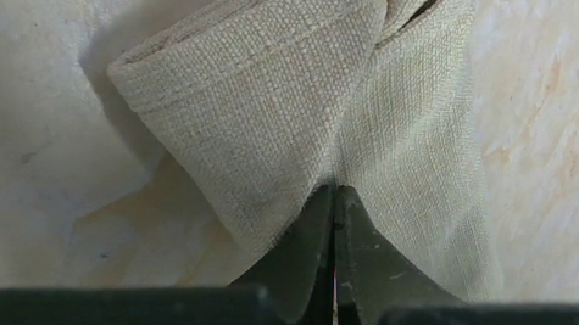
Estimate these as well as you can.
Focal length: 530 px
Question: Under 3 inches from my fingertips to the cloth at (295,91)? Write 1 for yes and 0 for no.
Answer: 1

